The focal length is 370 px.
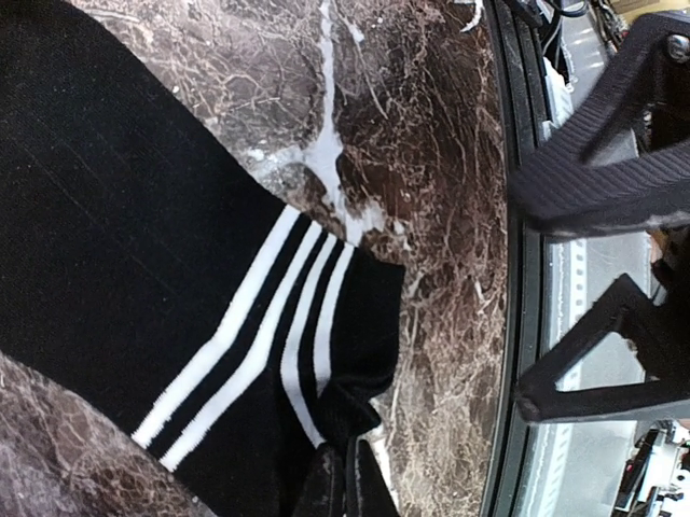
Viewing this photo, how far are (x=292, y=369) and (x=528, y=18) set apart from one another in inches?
11.92

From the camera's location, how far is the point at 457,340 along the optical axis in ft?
0.492

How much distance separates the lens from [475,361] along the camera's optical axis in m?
0.158

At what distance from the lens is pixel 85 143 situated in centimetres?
7.4

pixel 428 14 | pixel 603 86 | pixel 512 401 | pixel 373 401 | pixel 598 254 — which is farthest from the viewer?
pixel 598 254

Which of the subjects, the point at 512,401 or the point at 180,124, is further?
the point at 512,401

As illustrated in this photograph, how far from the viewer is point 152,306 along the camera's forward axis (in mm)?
83

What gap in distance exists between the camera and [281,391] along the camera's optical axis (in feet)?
0.332

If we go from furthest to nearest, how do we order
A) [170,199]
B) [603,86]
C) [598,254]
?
1. [598,254]
2. [170,199]
3. [603,86]

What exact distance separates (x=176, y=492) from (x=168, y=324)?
4.9 cm

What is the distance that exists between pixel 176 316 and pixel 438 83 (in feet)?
0.475

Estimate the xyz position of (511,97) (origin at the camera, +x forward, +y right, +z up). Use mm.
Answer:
(194, 107, 100)

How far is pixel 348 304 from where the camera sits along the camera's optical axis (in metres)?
0.116

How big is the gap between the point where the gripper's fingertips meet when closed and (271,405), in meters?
0.025

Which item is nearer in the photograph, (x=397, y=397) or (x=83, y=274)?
(x=83, y=274)

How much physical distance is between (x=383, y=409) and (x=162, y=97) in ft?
0.403

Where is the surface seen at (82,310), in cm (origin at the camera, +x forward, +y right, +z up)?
(7.3, -6.0, -1.2)

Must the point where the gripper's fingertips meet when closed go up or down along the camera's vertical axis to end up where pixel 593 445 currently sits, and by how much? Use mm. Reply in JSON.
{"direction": "down", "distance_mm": 134}

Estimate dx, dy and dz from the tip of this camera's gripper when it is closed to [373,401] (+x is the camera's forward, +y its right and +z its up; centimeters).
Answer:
(3.2, 1.1, 0.3)

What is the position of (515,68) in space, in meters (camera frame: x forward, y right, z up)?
(0.202, 0.119, 0.127)

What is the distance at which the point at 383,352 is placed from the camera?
0.121 metres

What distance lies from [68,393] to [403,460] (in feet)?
0.394

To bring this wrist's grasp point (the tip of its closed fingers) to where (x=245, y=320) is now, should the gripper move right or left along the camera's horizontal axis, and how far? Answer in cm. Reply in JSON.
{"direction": "left", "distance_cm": 2.7}

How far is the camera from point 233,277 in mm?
96

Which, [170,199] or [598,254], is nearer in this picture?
[170,199]

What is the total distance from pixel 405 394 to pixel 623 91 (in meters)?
0.120

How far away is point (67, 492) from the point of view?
0.215 feet
